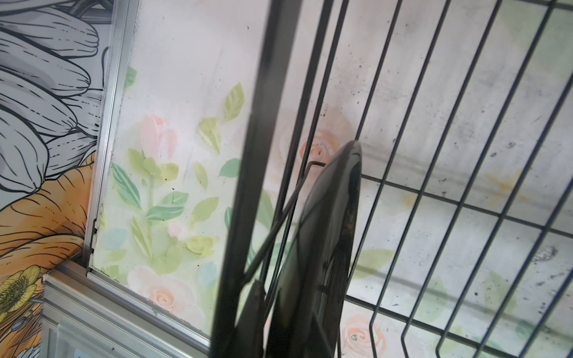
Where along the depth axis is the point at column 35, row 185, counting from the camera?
approximately 24.0 cm

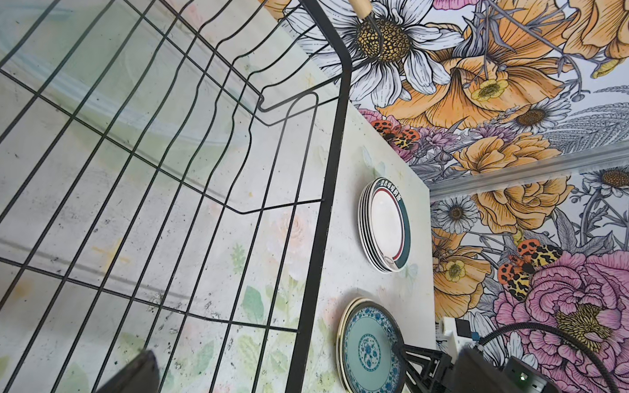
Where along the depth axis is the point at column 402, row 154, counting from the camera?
approximately 86.2 cm

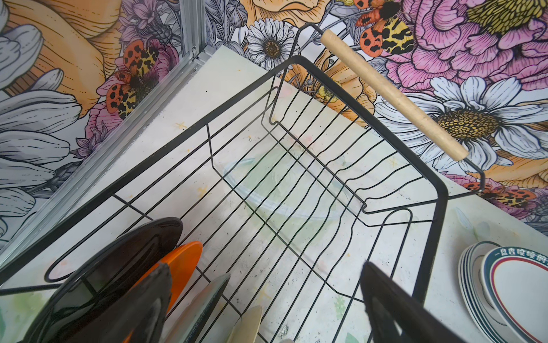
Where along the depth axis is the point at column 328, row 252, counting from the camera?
approximately 36.0 cm

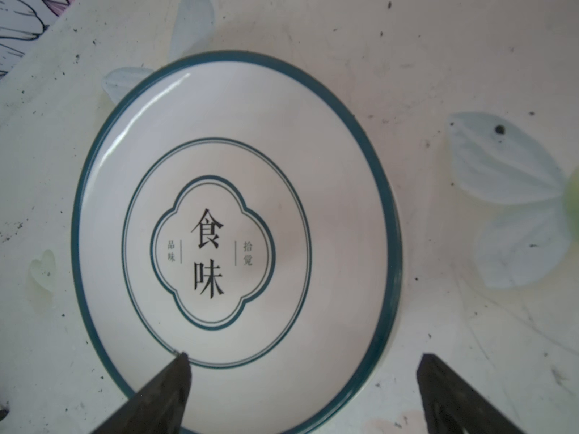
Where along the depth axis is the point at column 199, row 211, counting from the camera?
approximately 14.3 cm

